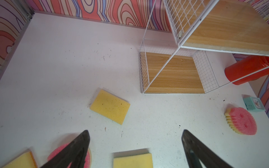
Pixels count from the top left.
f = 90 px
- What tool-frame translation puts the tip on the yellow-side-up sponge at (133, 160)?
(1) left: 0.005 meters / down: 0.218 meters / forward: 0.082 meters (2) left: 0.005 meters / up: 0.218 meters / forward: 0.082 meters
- (1)
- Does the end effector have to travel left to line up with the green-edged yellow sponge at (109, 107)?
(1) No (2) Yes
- (2)
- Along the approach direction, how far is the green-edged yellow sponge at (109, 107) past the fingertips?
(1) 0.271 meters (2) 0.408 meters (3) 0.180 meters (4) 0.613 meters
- (3)
